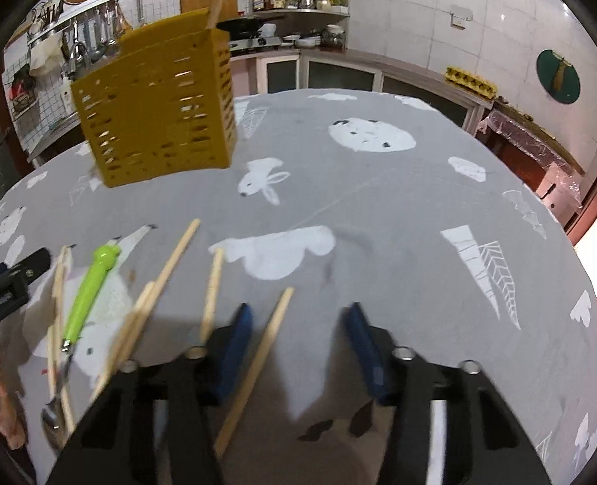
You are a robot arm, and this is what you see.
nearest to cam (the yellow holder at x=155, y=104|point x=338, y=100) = the yellow holder at x=155, y=104
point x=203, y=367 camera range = 69 millimetres
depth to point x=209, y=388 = 61 millimetres
